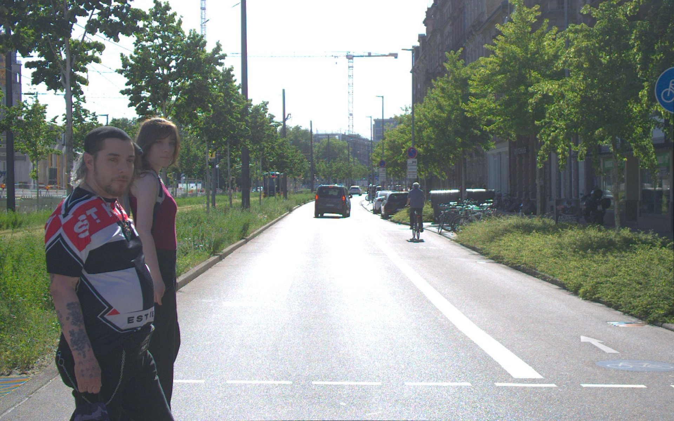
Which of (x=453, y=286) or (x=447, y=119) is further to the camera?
(x=447, y=119)

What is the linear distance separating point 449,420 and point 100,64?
33.8 ft

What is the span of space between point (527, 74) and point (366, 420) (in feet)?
92.1

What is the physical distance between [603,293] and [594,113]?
890 cm

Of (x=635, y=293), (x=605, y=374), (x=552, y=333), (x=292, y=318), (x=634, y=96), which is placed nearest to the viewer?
(x=605, y=374)

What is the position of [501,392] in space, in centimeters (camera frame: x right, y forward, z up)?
(129, 931, -143)

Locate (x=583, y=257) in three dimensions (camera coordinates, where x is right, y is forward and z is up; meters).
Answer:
(4.54, 21.96, -0.93)

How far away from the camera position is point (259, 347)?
38.5 feet

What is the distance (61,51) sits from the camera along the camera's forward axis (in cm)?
1639

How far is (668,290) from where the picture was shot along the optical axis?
1557 cm

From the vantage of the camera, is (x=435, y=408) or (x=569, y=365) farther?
(x=569, y=365)

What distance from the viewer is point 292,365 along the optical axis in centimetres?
1066

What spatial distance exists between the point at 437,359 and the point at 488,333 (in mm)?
2371

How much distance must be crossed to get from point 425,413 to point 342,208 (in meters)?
58.5

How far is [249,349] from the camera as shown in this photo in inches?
458

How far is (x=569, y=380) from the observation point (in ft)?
33.0

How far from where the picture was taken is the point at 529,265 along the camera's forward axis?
24.8 meters

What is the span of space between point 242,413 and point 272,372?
1839 mm

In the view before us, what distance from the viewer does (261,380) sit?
973cm

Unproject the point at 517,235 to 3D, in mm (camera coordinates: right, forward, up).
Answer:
(4378, 28801, -702)

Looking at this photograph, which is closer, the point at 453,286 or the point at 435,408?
the point at 435,408

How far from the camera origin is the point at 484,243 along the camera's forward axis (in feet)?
106

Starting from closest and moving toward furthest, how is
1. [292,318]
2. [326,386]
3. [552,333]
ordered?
[326,386] → [552,333] → [292,318]
